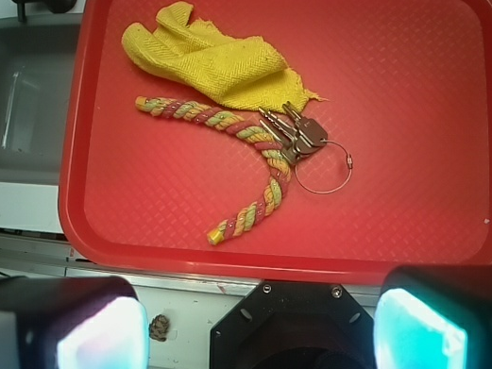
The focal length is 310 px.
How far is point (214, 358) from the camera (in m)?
0.254
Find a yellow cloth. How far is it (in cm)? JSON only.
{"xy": [216, 58], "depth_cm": 26.1}
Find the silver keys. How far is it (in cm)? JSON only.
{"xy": [300, 133], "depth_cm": 27.4}
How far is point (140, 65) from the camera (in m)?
0.276
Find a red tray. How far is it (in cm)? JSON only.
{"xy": [417, 94], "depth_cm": 28.3}
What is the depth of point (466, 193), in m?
0.274
